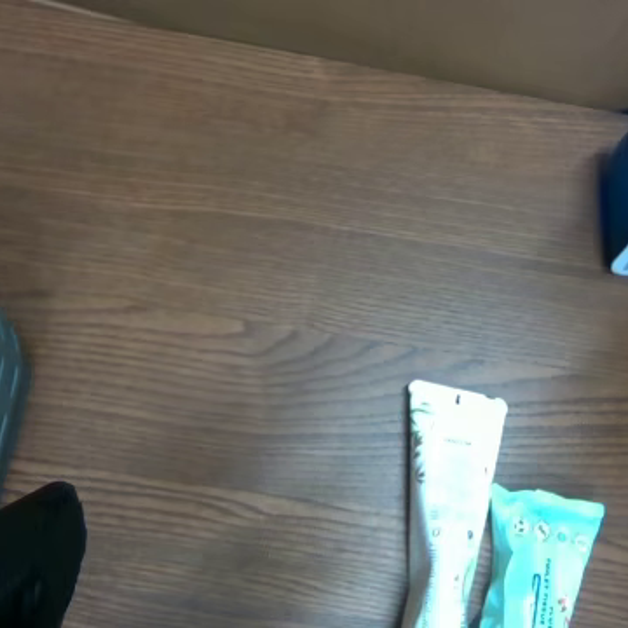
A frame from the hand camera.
- how far the tube seen at column 546, row 524 from gripper fingers
No need to be exact.
- about 334 mm
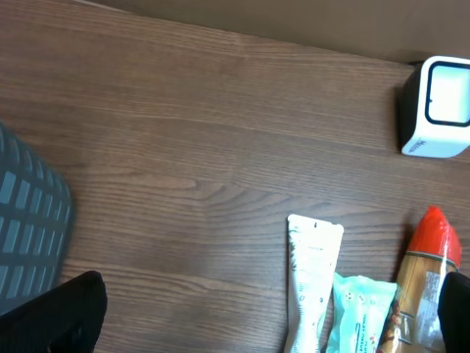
- how far the white printed tube from gripper fingers
No need to be exact.
- about 332 mm
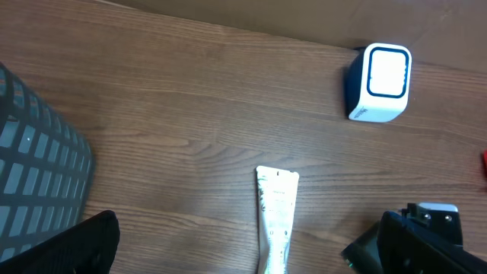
- how far the white printed tube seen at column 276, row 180 from gripper fingers
No need to be exact.
- about 331 mm
